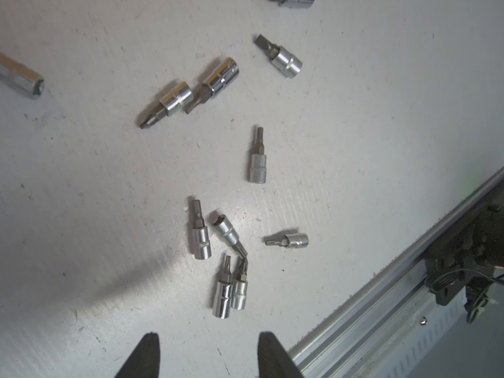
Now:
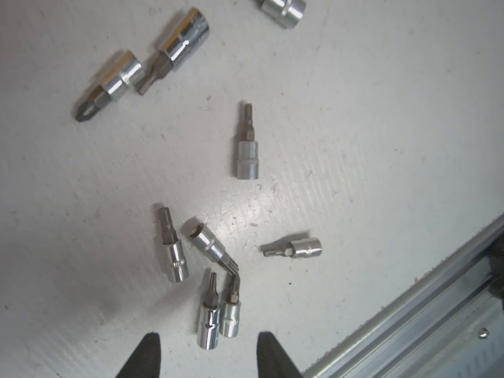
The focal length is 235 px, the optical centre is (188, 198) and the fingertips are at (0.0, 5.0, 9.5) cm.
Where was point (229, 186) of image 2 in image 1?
[242, 188]
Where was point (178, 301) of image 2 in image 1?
[199, 279]
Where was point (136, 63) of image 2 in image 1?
[188, 90]
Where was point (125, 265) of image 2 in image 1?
[161, 244]
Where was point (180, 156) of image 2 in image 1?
[209, 161]
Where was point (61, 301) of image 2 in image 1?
[108, 272]
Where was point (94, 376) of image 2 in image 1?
[126, 341]
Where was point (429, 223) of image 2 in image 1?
[382, 229]
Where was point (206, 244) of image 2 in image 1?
[225, 231]
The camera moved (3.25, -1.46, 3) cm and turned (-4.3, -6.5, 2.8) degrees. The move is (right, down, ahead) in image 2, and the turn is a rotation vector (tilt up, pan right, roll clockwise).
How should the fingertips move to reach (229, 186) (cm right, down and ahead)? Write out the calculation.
Same point in image 1: (242, 188)
Lens distortion: small
Without the rotation = (242, 188) rotated by (4.3, 6.5, -2.8) degrees = (270, 166)
Parallax in x = 270 - 229 = 41 px
Pixels from centre = 270 - 188 = 82 px
Depth = (focal length * move right - pixels from centre * move ahead) / parallax = (235 * 3.25 - 82 * 3) / 41 = (763.75 - 246) / 41 = 517.75 / 41 = 12.6 cm
Right of the camera = (x - centre x) * depth / focal length = (229 - 188) * 12.6 / 235 = 2.2 cm
Down from the camera = (y - centre y) * depth / focal length = (186 - 198) * 12.6 / 235 = -0.6 cm
From the fingertips = (right, down, depth) - fingertips = (2.2, -0.6, 12.6) - (0.0, 5.0, 9.5) = (2.2, -5.6, 3.1) cm
Between the fingers? no
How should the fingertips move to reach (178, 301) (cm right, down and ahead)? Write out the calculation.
Same point in image 1: (199, 279)
Lens distortion: small
Without the rotation = (199, 279) rotated by (4.3, 6.5, -2.8) degrees = (229, 259)
Parallax in x = 229 - 178 = 51 px
Pixels from centre = 229 - 188 = 41 px
Depth = (focal length * move right - pixels from centre * move ahead) / parallax = (235 * 3.25 - 41 * 3) / 51 = (763.75 - 123) / 51 = 640.75 / 51 = 12.6 cm
Right of the camera ≈ -0.6 cm
Down from the camera ≈ 5.2 cm
From the fingertips = (right, down, depth) - fingertips = (-0.6, 5.2, 12.6) - (0.0, 5.0, 9.5) = (-0.6, 0.2, 3.1) cm
Between the fingers? no
